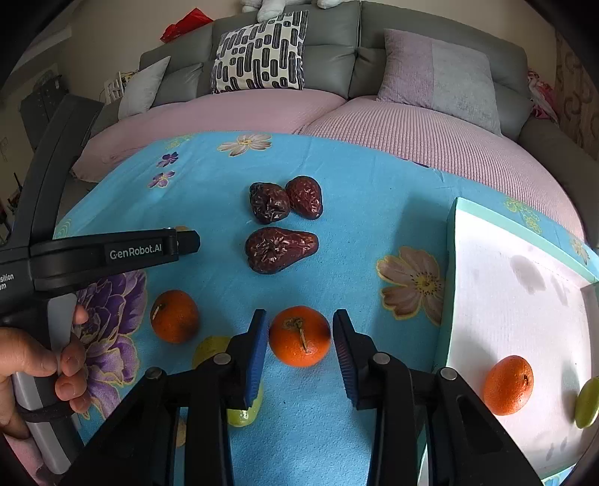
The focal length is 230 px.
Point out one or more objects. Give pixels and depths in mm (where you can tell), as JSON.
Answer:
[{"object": "green fruit", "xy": [588, 402]}, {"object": "tray", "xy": [455, 224], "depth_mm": 152}, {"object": "orange", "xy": [300, 335], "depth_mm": 113}]

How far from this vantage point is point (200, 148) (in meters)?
0.324

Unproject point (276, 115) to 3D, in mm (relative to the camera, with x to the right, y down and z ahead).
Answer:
(-50, -329, 457)

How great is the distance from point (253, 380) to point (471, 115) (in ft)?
2.497

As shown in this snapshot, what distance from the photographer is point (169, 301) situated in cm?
12.9

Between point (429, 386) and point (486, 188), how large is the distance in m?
0.318

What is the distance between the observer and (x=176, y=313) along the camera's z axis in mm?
126

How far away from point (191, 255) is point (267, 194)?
0.277ft

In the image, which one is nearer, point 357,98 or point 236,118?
point 236,118

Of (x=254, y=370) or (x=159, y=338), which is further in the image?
(x=159, y=338)

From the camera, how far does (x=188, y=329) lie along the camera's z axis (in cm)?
13.0

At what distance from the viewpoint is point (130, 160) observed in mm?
343

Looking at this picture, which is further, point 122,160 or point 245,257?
point 122,160

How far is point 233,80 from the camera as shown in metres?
0.629

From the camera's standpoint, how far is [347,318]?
0.352ft

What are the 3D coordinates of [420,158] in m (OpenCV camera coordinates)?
(0.200, -0.162, 0.311)

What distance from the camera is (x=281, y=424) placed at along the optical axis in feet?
0.338

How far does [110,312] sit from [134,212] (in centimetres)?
14.1
